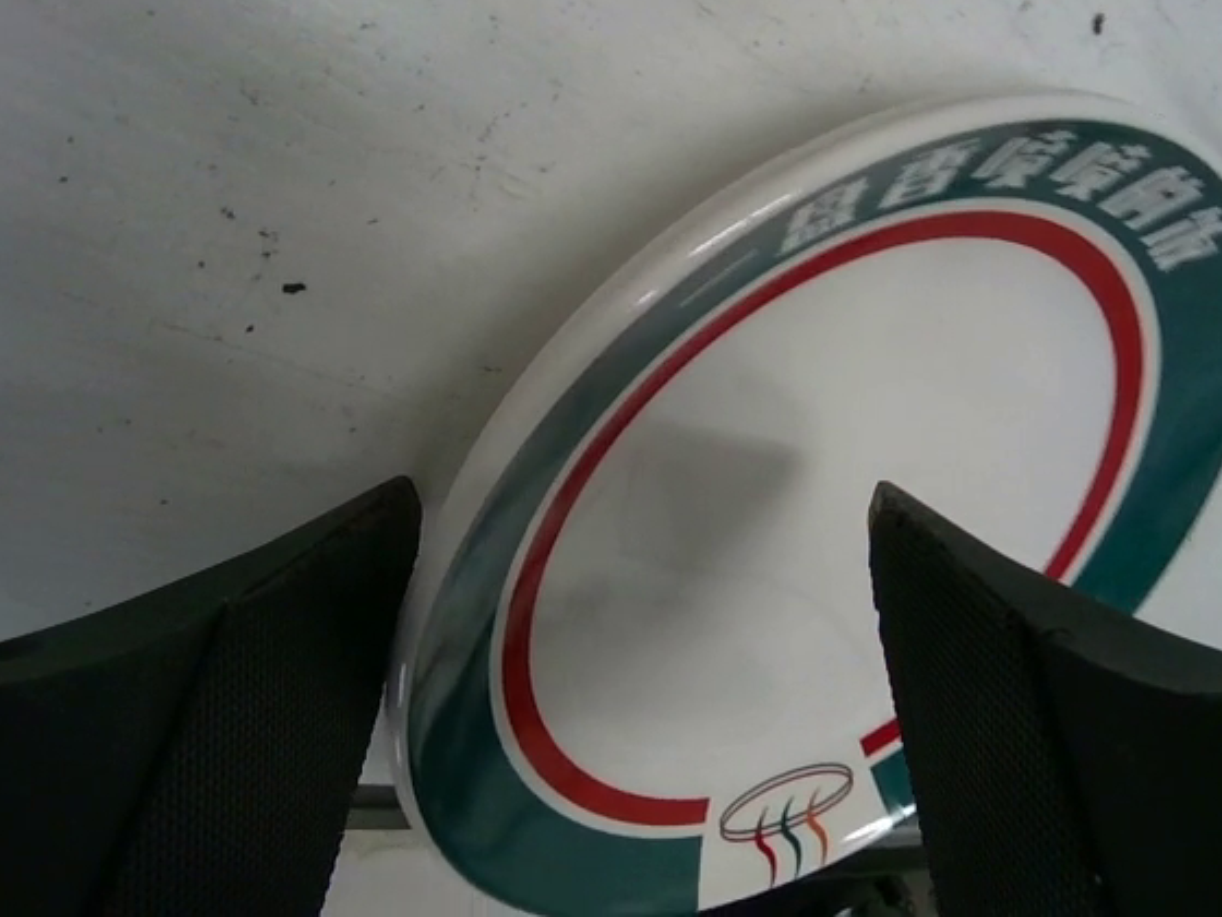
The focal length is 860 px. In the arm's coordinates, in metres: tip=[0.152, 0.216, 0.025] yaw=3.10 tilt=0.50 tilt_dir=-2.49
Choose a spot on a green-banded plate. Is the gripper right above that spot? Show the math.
Green-banded plate: at (897, 439)
Where the gripper would land: (621, 468)
Gap right in the image ≈ 0.065 m
Gap up in the image ≈ -0.012 m (measured in the arm's xy plane; from this camera angle, the point appears above the landing spot)
Image right, in the arm's axes = (cos(yaw), sin(yaw)) = (cos(3.10), sin(3.10)) = (-0.999, 0.042)
Image up, in the arm's axes = (-sin(yaw), cos(yaw)) = (-0.042, -0.999)
Move = gap right · image right + gap up · image up = 0.065 · (-0.999, 0.042) + (-0.012) · (-0.042, -0.999) = (-0.064, 0.015) m
New position = tip + move = (0.152, 0.216) + (-0.064, 0.015) = (0.088, 0.231) m
Distance to move = √((-0.064)² + 0.015²) = 0.066 m
Lined up (within 0.02 m)? 0.066 ≥ 0.02, so no
